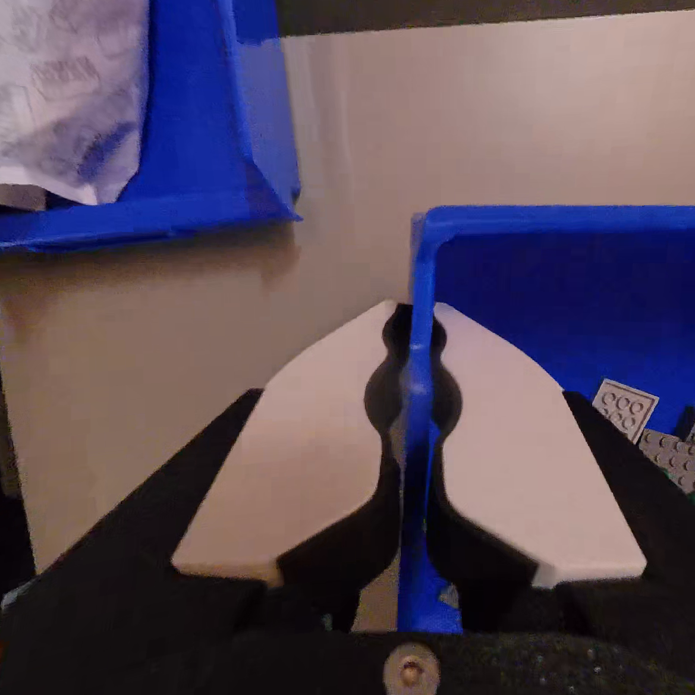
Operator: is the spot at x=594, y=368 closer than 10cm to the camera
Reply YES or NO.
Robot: NO
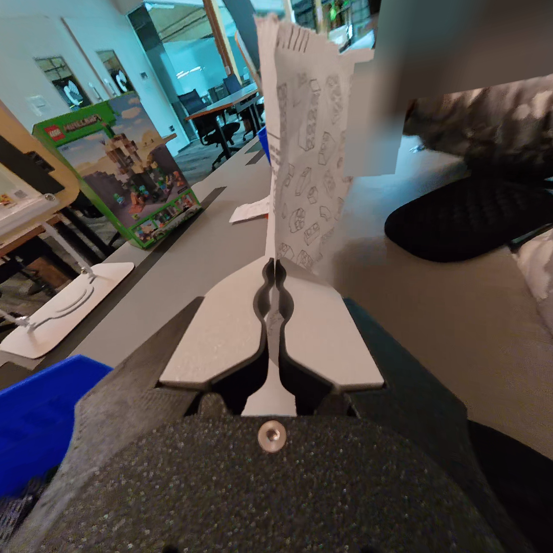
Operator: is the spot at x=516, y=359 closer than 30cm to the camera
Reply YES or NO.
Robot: YES
